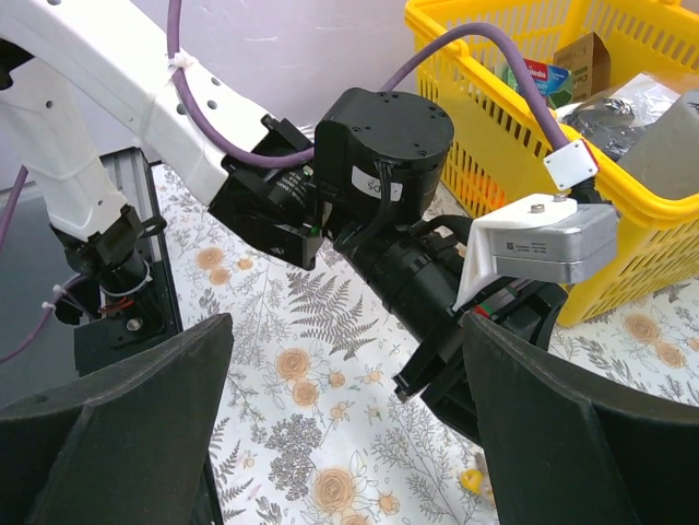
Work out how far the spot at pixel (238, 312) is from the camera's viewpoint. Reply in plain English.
Its depth is about 560 mm.

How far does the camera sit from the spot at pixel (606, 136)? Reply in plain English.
533 mm, roughly.

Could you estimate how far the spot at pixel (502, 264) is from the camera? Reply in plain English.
Looks like 193 mm.

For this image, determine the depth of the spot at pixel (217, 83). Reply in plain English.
Depth: 275 mm.

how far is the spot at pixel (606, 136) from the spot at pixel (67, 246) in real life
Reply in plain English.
It comes to 659 mm.

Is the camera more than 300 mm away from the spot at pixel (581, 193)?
nope

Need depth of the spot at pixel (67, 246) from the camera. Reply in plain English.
Close to 480 mm.

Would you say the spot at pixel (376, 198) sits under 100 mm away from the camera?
nope

